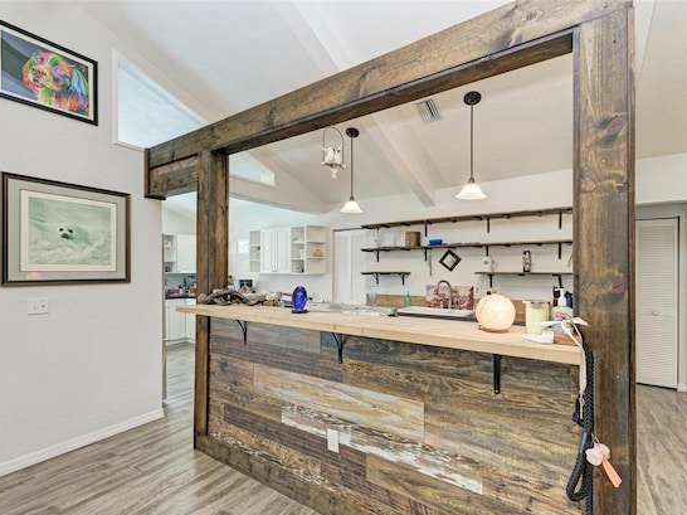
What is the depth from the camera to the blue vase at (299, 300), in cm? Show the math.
Opposite edges: (299, 285), (299, 313)
Actual size across the view ≈ 17.3 cm
Size in pixels = 313 − 285 = 28 px
Focal length ≈ 370 px
Distance = focal length × actual size / size in pixels = 370 × 17.3 / 28 = 228.6 cm
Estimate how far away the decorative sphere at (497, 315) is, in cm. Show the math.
Opposite edges: (474, 312), (515, 312)
Actual size across the view ≈ 17.7 cm
Size in pixels = 515 − 474 = 41 px
Distance = focal length × actual size / size in pixels = 370 × 17.7 / 41 = 159.7 cm
